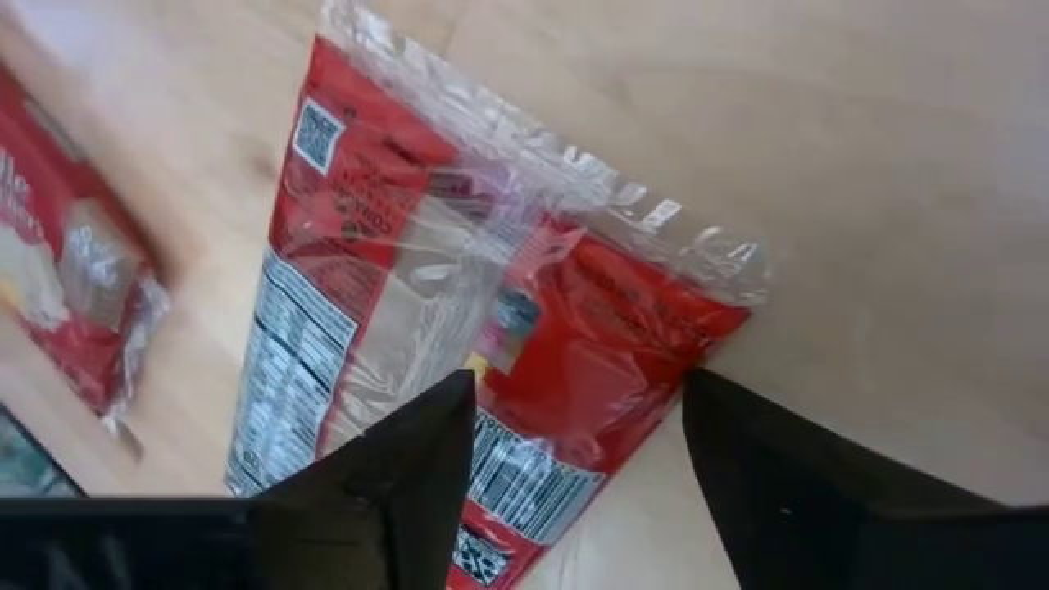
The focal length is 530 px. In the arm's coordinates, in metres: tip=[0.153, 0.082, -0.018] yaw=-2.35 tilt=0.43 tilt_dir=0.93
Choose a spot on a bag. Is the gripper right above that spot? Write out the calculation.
Bag: at (476, 312)
Spot straight below the gripper: (577, 389)
Gap right in the picture ≈ -0.015 m
Gap up in the picture ≈ 0.021 m
Picture right, in the arm's axes = (cos(yaw), sin(yaw)) = (cos(-2.35), sin(-2.35)) = (-0.703, -0.711)
Picture up, in the arm's axes = (-sin(yaw), cos(yaw)) = (0.711, -0.703)
Move = gap right · picture right + gap up · picture up = -0.015 · (-0.703, -0.711) + 0.021 · (0.711, -0.703) = (0.025, -0.004) m
Goal = tip + move = (0.153, 0.082) + (0.025, -0.004) = (0.178, 0.078) m
Distance to move = √(0.025² + (-0.004)²) = 0.025 m
Lined up (within 0.02 m)? 0.025 ≥ 0.02, so no
